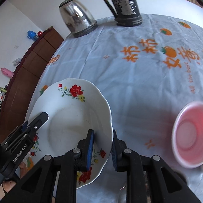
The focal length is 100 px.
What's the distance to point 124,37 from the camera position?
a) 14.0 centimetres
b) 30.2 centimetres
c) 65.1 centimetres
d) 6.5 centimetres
b) 30.2 centimetres

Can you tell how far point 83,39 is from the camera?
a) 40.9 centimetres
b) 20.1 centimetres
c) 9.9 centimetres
a) 40.9 centimetres

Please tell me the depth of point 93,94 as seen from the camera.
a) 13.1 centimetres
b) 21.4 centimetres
a) 13.1 centimetres

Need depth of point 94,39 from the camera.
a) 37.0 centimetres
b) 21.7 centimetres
a) 37.0 centimetres

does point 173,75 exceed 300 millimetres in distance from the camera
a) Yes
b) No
b) No

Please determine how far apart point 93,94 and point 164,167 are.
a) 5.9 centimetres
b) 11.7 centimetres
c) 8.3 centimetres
b) 11.7 centimetres

